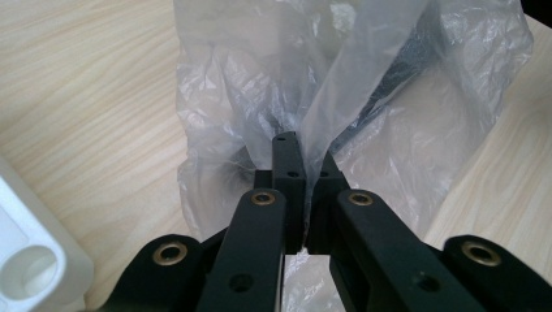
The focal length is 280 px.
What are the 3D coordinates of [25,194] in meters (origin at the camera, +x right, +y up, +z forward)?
(-0.143, -0.022, 0.160)

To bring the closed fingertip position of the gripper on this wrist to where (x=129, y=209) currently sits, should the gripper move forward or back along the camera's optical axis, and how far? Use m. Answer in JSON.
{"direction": "forward", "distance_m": 0.065}

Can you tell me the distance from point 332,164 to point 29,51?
26.3 cm

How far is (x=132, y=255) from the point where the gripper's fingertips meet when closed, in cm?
12.2

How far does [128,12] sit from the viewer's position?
259 millimetres

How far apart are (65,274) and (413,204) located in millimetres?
206

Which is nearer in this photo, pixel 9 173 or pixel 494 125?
pixel 9 173

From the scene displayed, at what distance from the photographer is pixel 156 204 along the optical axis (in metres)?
0.181

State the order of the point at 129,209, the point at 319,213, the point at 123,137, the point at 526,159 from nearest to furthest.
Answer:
the point at 319,213 < the point at 129,209 < the point at 123,137 < the point at 526,159

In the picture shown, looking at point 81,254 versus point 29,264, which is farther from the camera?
point 81,254

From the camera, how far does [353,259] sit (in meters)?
0.071

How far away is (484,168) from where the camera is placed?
0.776ft

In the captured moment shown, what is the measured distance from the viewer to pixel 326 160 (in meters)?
0.097

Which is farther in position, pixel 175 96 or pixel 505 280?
pixel 175 96

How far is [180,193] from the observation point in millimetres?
185

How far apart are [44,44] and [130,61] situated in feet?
0.224

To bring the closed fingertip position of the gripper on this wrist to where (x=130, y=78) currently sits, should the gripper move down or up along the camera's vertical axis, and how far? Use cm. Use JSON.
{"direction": "up", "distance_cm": 6.4}

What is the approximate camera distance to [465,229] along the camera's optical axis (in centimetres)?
20.6

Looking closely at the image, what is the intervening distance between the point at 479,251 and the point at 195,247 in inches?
2.43

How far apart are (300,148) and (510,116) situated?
27.5 cm

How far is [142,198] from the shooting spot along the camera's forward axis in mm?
181

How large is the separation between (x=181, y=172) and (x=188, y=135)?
0.028m

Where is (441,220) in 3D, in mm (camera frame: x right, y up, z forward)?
(122, -47, 207)

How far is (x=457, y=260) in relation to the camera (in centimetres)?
5.8

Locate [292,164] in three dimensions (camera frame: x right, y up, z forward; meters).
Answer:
(0.005, -0.003, 0.092)

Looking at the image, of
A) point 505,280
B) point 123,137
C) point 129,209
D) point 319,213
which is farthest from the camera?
point 123,137

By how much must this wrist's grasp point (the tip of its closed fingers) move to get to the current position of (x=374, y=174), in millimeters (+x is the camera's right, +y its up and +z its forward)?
(65, -12, 103)
